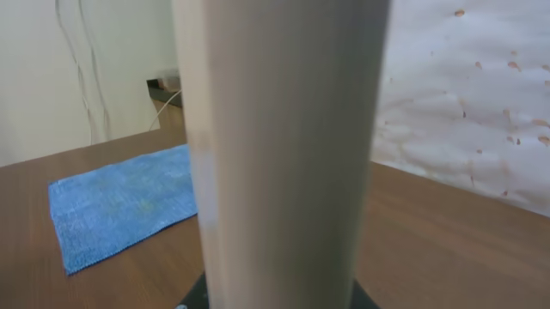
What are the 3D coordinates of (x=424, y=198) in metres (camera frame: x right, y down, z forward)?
(0.218, 0.060, 0.404)

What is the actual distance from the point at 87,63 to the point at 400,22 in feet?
4.635

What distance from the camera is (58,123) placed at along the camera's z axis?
1320 millimetres

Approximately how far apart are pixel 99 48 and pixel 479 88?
151.7 centimetres

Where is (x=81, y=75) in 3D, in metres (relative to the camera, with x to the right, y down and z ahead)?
(-0.908, -0.384, 1.319)

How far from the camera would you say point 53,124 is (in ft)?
4.309

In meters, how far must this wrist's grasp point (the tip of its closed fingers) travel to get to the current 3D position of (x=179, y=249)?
0.281

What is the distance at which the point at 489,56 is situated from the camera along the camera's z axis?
0.357m

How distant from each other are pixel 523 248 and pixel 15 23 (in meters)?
1.686

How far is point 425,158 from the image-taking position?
45.0 cm

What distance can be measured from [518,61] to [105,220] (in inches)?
22.91

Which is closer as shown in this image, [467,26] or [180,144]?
[467,26]

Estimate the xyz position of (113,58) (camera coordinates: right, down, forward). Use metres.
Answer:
(-0.788, -0.484, 1.374)

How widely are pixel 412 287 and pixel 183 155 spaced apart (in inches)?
19.45

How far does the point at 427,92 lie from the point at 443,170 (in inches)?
4.85

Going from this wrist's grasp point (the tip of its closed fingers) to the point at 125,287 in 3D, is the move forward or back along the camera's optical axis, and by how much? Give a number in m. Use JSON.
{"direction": "forward", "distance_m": 0.193}

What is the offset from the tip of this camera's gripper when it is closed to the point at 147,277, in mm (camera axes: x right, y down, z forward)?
(-137, 100, 204)

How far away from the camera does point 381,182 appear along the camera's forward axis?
457 mm

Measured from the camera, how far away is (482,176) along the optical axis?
1.296 feet

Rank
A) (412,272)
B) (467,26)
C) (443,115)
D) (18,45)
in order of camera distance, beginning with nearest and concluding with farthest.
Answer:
(412,272), (467,26), (443,115), (18,45)

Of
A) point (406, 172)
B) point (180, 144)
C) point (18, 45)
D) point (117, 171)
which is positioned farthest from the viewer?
point (18, 45)

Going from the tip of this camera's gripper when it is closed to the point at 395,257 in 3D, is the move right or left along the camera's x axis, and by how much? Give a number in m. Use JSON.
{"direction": "right", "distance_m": 0.133}

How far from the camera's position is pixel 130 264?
32.3 centimetres

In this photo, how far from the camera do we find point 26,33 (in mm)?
1165

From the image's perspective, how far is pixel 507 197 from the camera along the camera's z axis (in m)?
0.378

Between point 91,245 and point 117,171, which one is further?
point 117,171

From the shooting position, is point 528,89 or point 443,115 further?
point 443,115
